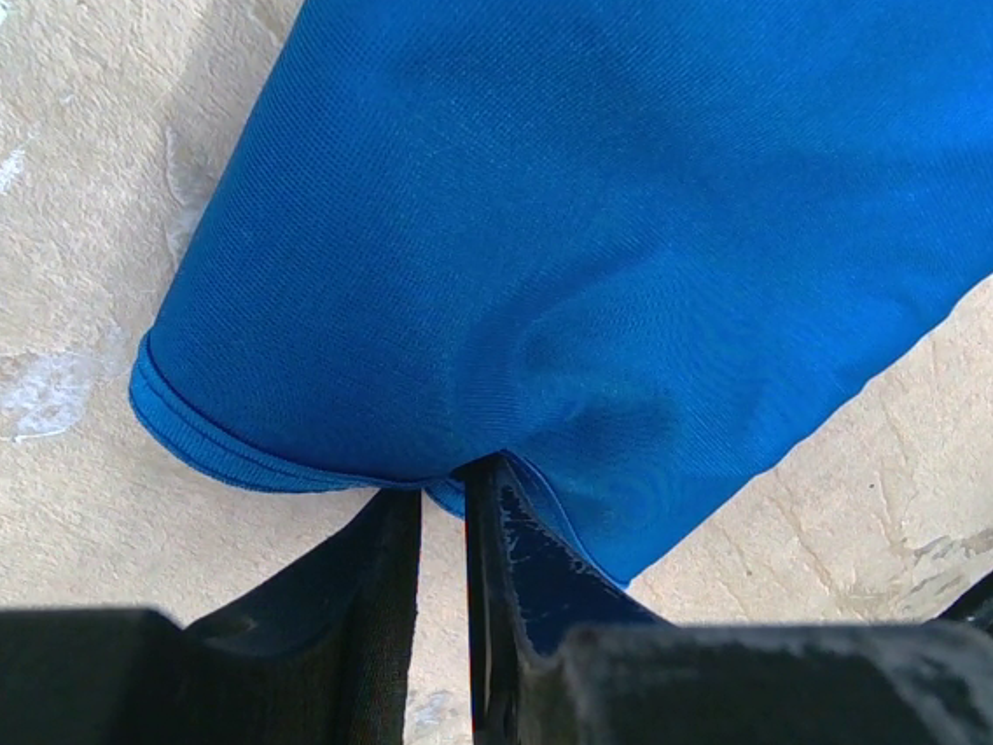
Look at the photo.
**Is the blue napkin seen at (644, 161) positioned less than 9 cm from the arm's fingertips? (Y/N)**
Y

